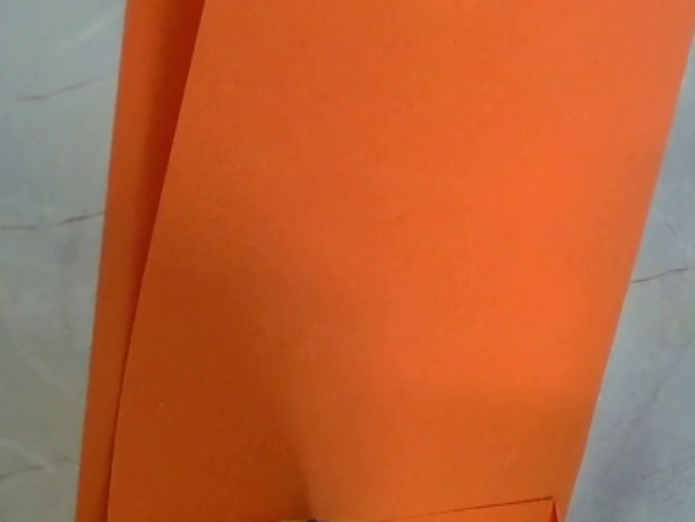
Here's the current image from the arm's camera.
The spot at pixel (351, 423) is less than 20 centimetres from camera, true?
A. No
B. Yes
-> B.
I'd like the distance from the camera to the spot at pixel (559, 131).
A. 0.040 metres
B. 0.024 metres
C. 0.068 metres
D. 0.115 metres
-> D.
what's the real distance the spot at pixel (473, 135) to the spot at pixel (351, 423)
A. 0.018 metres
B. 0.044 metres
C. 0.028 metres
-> B.
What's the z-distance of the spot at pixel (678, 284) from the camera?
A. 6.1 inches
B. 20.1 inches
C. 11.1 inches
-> A.
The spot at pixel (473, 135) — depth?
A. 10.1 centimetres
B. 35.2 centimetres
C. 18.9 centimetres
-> A.
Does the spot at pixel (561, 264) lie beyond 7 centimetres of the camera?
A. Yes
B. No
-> A.
